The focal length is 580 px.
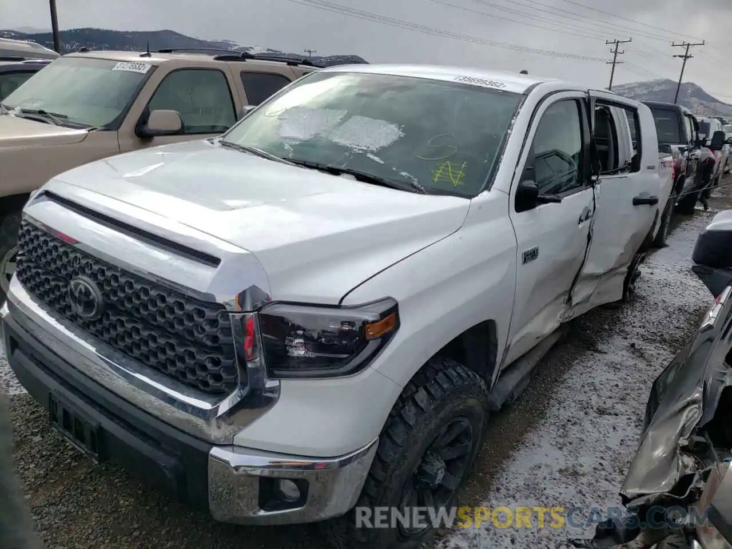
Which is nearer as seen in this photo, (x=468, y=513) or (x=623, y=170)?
(x=468, y=513)

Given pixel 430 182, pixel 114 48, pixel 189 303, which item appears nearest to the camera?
pixel 189 303

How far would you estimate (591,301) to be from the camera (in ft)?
13.8

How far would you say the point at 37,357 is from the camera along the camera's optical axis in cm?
231

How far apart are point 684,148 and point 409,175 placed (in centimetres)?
831

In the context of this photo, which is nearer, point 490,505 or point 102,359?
point 102,359

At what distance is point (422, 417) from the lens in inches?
86.3

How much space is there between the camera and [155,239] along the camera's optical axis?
1.95 m

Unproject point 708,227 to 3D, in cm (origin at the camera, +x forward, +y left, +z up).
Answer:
(302, -180, 25)

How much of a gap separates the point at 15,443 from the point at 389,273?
223 cm

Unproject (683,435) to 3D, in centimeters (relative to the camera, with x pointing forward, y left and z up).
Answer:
(206, -113, -58)

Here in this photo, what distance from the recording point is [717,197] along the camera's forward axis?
14156 millimetres

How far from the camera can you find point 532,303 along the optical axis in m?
2.99

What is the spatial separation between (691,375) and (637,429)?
4.40 ft

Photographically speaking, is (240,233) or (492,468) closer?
(240,233)

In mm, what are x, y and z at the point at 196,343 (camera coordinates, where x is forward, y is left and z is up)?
(1860, 548, -225)

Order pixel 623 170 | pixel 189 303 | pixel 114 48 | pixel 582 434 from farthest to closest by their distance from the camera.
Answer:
pixel 114 48
pixel 623 170
pixel 582 434
pixel 189 303

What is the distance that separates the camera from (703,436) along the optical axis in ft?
7.08

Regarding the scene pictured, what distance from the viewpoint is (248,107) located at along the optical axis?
404cm

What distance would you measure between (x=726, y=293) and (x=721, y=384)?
67cm

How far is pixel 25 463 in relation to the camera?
2.77 meters

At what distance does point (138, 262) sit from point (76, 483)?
1380 millimetres

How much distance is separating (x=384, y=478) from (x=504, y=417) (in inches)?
66.5
